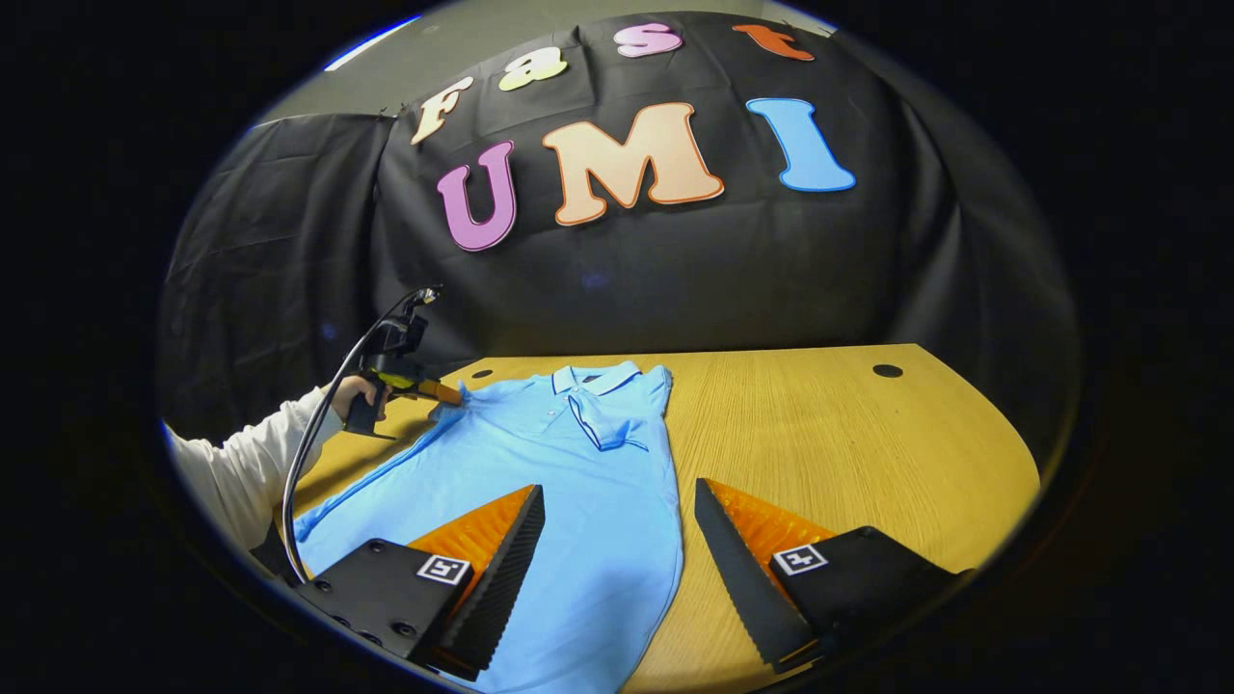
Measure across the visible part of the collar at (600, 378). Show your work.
True size: about 14.4 cm
Opposite edges: (553, 383), (632, 376)
Size in pixels = sqrt((632 - 553)^2 + (383 - 376)^2) = 79 px
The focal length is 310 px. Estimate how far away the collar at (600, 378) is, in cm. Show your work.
Distance from the camera = focal length * true size / size in pixels = 310 * 14.4 / 79 = 56.5 cm
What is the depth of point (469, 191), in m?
0.651
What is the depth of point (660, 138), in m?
0.482
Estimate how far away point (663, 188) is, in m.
0.526
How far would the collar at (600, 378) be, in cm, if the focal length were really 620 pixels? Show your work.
Distance from the camera = focal length * true size / size in pixels = 620 * 14.4 / 79 = 113.0 cm
